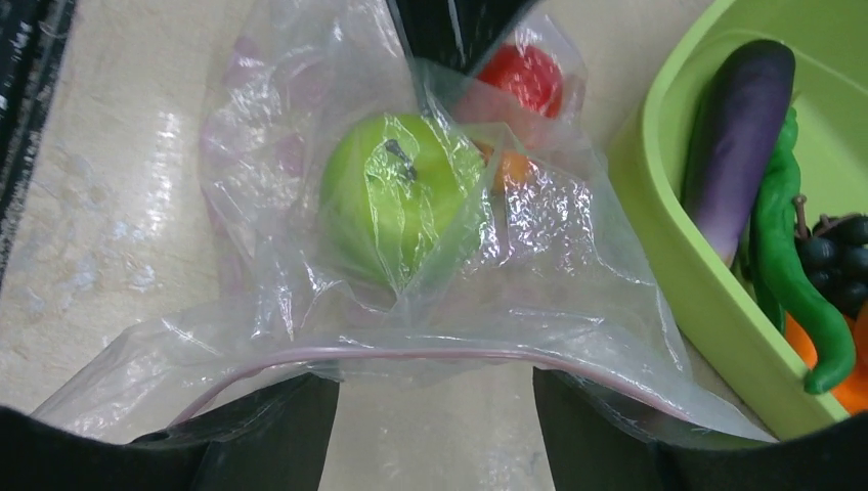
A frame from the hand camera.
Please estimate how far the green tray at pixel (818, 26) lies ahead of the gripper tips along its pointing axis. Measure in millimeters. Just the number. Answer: 265
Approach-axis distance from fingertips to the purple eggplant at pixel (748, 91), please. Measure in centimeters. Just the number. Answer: 20.0
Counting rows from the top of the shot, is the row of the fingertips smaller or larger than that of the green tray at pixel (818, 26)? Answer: larger
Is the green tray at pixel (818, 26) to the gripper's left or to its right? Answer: right
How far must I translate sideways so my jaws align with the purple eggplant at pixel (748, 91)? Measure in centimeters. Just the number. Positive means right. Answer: +20.8
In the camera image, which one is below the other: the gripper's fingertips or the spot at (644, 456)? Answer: the spot at (644, 456)
